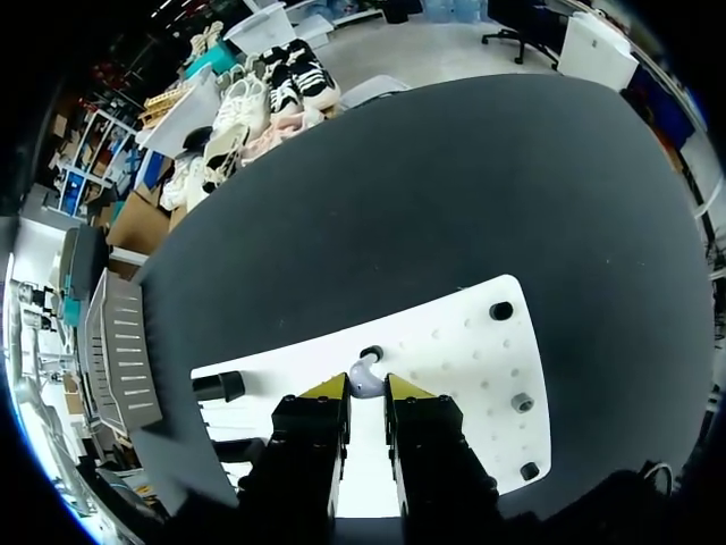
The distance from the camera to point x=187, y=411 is 197 mm.
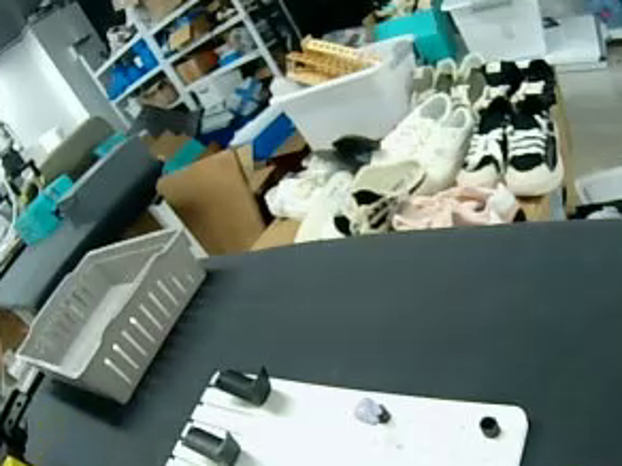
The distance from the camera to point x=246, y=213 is 1719 mm.
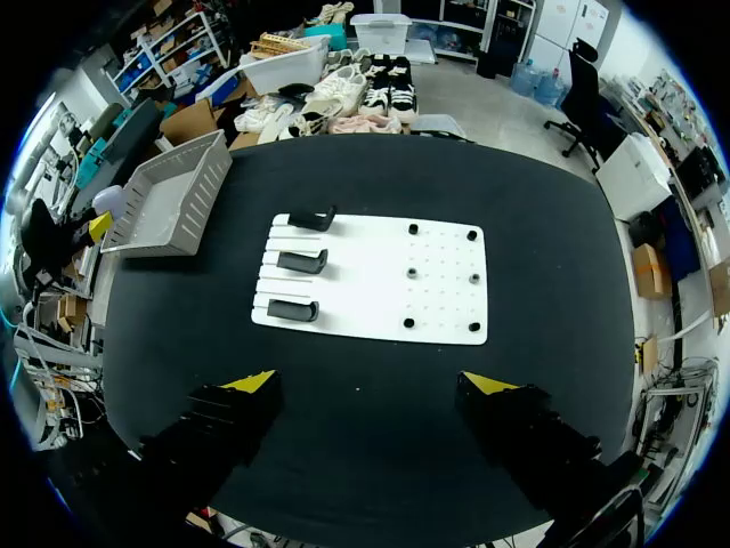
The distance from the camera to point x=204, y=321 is 299 mm.
